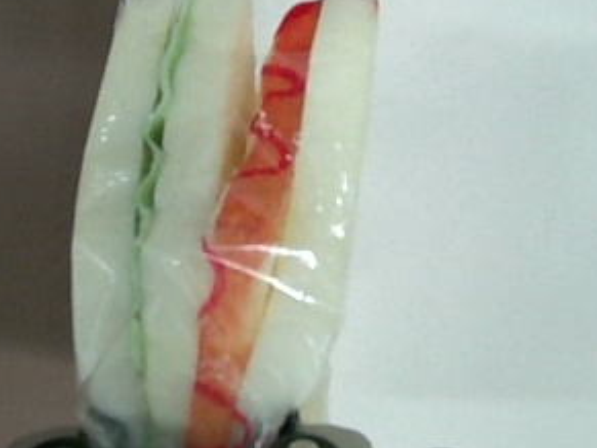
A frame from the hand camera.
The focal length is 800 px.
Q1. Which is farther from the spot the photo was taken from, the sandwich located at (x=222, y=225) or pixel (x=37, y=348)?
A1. Pixel (x=37, y=348) is further.

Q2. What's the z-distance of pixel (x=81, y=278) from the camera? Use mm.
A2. Depth: 139 millimeters.

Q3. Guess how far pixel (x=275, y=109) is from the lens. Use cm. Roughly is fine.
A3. Looks like 15 centimeters.

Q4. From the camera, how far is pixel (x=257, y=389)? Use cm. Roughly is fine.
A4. Somewhere near 13 centimeters.

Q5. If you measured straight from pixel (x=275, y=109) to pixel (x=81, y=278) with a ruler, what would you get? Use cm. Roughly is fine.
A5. approx 5 centimeters

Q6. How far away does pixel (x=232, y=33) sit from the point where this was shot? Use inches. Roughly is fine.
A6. I'd estimate 6 inches.

